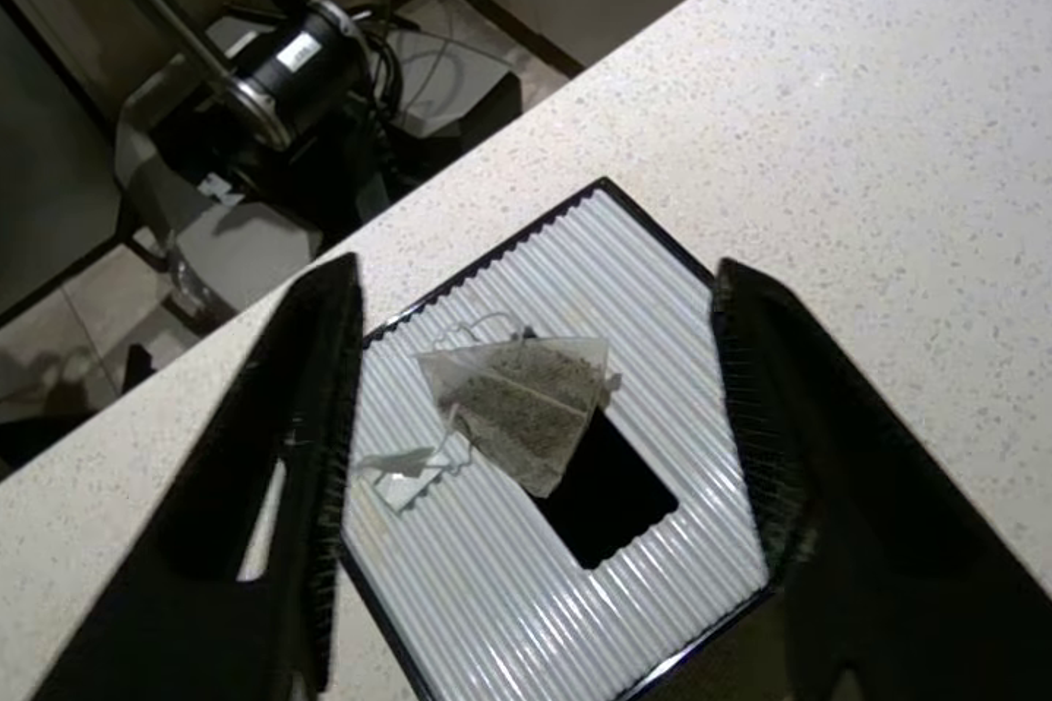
Measure the width of the tea bag located at x=518, y=387 from the image.
(A) 20 millimeters
(B) 42 millimeters
Answer: (B) 42 millimeters
